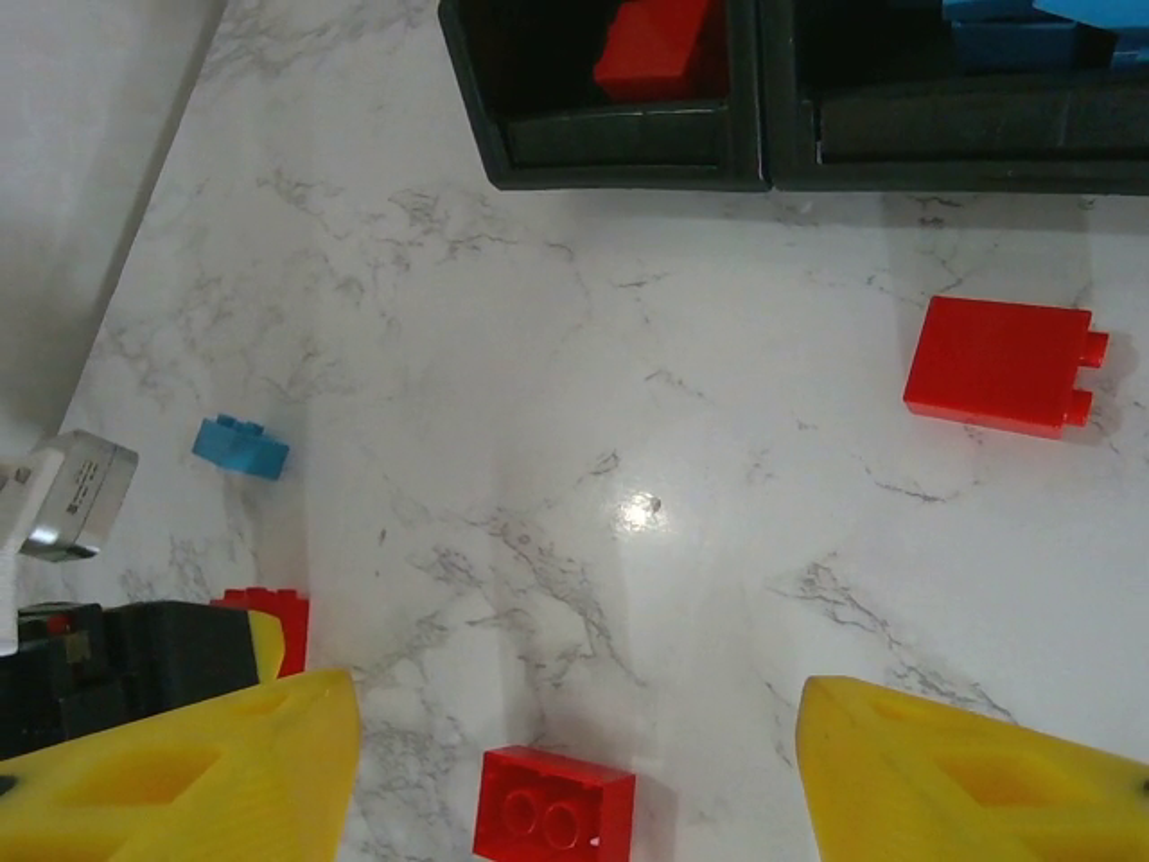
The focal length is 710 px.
The physical width of the small blue brick located at column 239, row 444 comes out to 2.6 centimeters.
Judging from the image, the small blue brick located at column 239, row 444 is about 4.4 centimeters long.
The range from the camera to the small blue brick located at column 239, row 444 is 34.7 centimeters.
